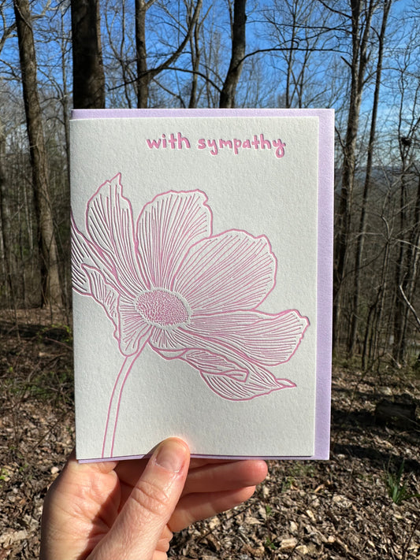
[INFO] grip width for the greeting card at (x=201, y=280): 105 millimeters
[INFO] estimated depth of the greeting card at (x=201, y=280): 203 millimeters
